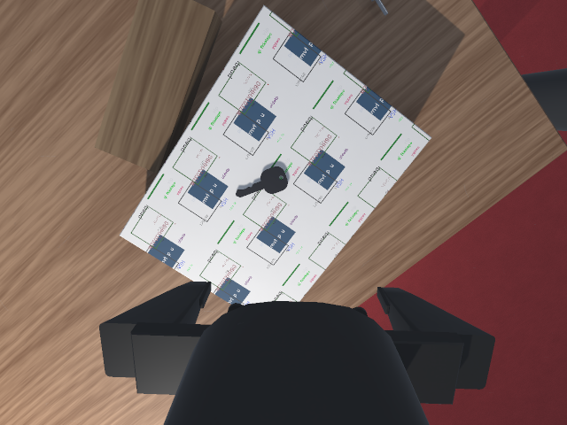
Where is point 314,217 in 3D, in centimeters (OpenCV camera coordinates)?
(2.9, 0.5, 34.8)

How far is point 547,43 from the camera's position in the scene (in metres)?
1.08

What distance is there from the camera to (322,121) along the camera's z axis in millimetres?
324

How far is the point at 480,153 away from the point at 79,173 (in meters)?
0.44

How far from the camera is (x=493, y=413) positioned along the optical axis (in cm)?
143.6

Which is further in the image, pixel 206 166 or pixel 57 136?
pixel 57 136

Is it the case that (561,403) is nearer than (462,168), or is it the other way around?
(462,168)

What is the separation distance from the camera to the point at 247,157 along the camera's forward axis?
332 mm

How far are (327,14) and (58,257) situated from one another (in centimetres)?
39.7

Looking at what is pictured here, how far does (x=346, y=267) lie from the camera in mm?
433

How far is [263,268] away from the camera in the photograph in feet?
1.19

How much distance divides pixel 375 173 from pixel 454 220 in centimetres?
14.5

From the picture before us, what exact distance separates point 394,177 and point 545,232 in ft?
3.91

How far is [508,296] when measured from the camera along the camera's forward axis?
1299mm

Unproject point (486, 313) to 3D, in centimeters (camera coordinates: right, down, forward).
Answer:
(72.9, 36.4, 131.8)

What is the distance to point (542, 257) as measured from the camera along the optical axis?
126.0 cm

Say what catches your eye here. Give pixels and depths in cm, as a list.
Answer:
- key (267, 182): 33.5 cm
- block (158, 80): 33.5 cm
- box (259, 133): 32.6 cm
